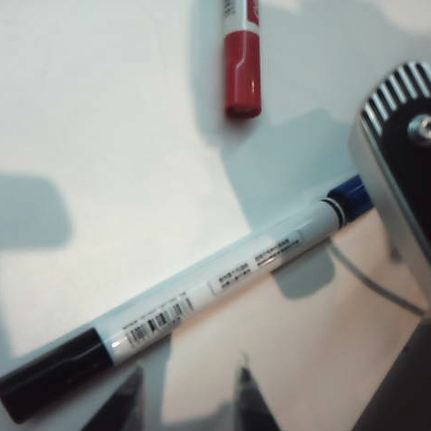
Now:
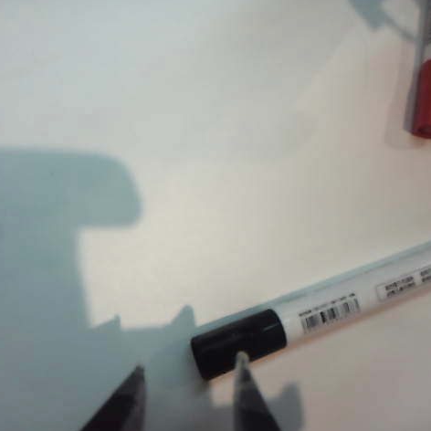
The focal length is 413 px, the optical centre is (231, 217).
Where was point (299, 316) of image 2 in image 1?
[124, 330]
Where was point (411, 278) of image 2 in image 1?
[245, 266]
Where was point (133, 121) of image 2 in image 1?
out of view
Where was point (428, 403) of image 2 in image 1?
[289, 384]
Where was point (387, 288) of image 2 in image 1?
[221, 280]
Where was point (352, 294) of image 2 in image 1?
[183, 293]
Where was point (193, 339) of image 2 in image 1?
out of view
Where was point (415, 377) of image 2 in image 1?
[272, 361]
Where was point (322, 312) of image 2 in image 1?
[150, 320]
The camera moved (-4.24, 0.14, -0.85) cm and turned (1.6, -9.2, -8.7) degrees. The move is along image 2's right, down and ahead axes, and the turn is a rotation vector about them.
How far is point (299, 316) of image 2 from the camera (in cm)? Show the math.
Same point in image 1: (124, 330)
Lens distortion: small
Without the rotation = (124, 330) rotated by (-1.6, 9.2, 8.7) degrees = (176, 327)
Parallax in x = 176 - 299 = -123 px
Pixels from centre = 176 - 231 = -55 px
Depth = (focal length · move right - pixels from centre · move ahead) / parallax = (413 · (-4.24) - (-55) · (-0.85)) / (-123) = (-1751.12 - 46.75) / (-123) = -1797.87 / (-123) = 14.6 cm
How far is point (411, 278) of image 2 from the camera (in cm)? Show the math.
Same point in image 1: (245, 266)
Lens distortion: small
Without the rotation = (245, 266) rotated by (-1.6, 9.2, 8.7) degrees = (304, 285)
Parallax in x = 304 - 411 = -107 px
Pixels from centre = 304 - 231 = 73 px
Depth = (focal length · move right - pixels from centre · move ahead) / parallax = (413 · (-4.24) - 73 · (-0.85)) / (-107) = (-1751.12 - (-62.05)) / (-107) = -1689.07 / (-107) = 15.8 cm
